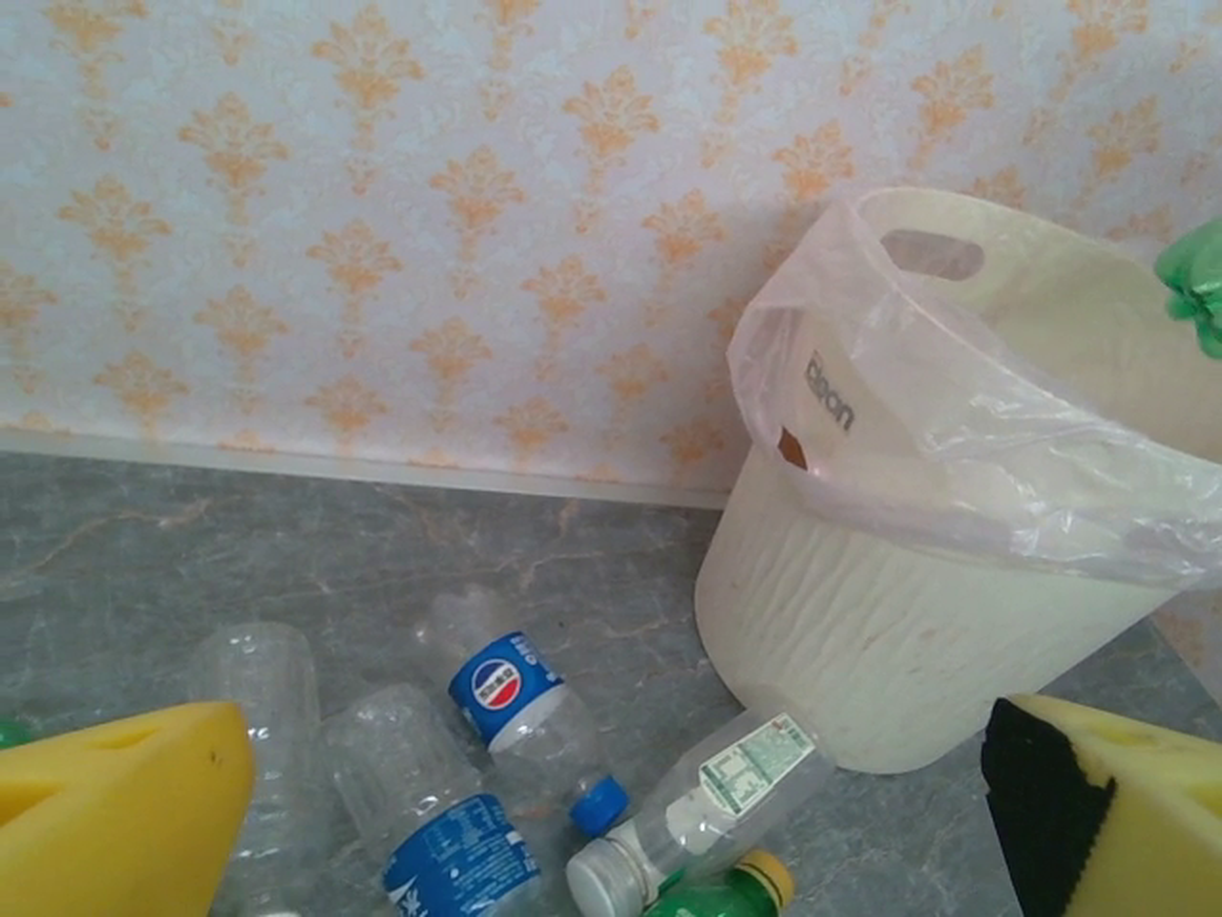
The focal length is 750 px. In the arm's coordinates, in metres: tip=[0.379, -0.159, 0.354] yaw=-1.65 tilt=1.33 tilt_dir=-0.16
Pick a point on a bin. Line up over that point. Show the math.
Bin: at (898, 633)
Going straight down, the gripper lands: below the picture
Offset right in the picture ≈ 0.216 m
Offset up in the picture ≈ 0.197 m
Picture right, in the arm's axes = (cos(yaw), sin(yaw)) = (cos(-1.65), sin(-1.65)) = (-0.079, -0.997)
Picture up, in the arm's axes = (-sin(yaw), cos(yaw)) = (0.997, -0.079)
Move = offset right × picture right + offset up × picture up = 0.216 × (-0.079, -0.997) + 0.197 × (0.997, -0.079) = (0.179, -0.231) m
New position = tip + move = (0.379, -0.159) + (0.179, -0.231) = (0.558, -0.390) m
Distance to move = √(0.179² + (-0.231)²) = 0.292 m
Lined up to begin with (within 0.02 m)? 0.292 ≥ 0.02, so no
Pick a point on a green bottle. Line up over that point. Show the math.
Green bottle: at (736, 891)
Going straight down, the gripper lands: below the picture
Offset right in the picture ≈ 0.157 m
Offset up in the picture ≈ 0.101 m
Picture right, in the arm's axes = (cos(yaw), sin(yaw)) = (cos(-1.65), sin(-1.65)) = (-0.079, -0.997)
Picture up, in the arm's axes = (-sin(yaw), cos(yaw)) = (0.997, -0.079)
Move = offset right × picture right + offset up × picture up = 0.157 × (-0.079, -0.997) + 0.101 × (0.997, -0.079) = (0.088, -0.165) m
New position = tip + move = (0.379, -0.159) + (0.088, -0.165) = (0.467, -0.324) m
Distance to move = √(0.088² + (-0.165)²) = 0.187 m
Lined up to begin with (within 0.02 m)? 0.187 ≥ 0.02, so no
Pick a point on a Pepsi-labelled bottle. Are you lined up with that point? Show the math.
Pepsi-labelled bottle: at (506, 698)
Going straight down, the gripper lands: below the picture
Offset right in the picture ≈ 0.026 m
Offset up in the picture ≈ 0.181 m
Picture right, in the arm's axes = (cos(yaw), sin(yaw)) = (cos(-1.65), sin(-1.65)) = (-0.079, -0.997)
Picture up, in the arm's axes = (-sin(yaw), cos(yaw)) = (0.997, -0.079)
Move = offset right × picture right + offset up × picture up = 0.026 × (-0.079, -0.997) + 0.181 × (0.997, -0.079) = (0.178, -0.040) m
New position = tip + move = (0.379, -0.159) + (0.178, -0.040) = (0.557, -0.199) m
Distance to move = √(0.178² + (-0.040)²) = 0.182 m
Lined up (within 0.02 m)? 0.182 ≥ 0.02, so no
